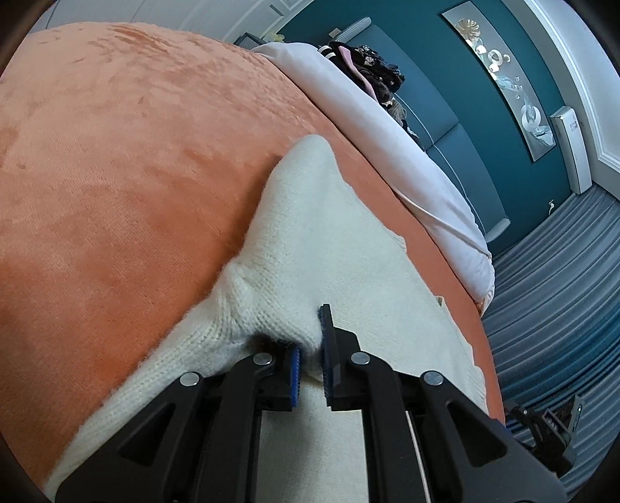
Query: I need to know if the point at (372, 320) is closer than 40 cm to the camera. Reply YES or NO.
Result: YES
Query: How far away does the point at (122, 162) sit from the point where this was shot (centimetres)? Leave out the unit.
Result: 8.1
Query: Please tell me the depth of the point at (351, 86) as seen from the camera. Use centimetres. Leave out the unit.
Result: 56.7
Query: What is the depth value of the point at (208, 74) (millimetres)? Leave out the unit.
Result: 197
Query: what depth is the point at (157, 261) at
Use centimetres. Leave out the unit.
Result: 7.9
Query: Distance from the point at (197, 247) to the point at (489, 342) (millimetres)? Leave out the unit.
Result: 2081
